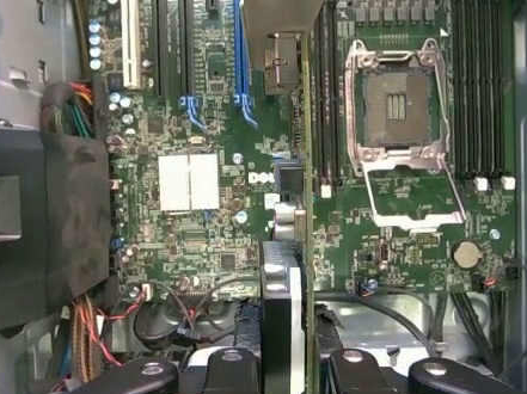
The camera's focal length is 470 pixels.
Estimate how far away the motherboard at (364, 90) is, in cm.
35.4
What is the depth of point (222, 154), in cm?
35.7
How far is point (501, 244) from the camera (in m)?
0.360
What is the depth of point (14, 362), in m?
0.252
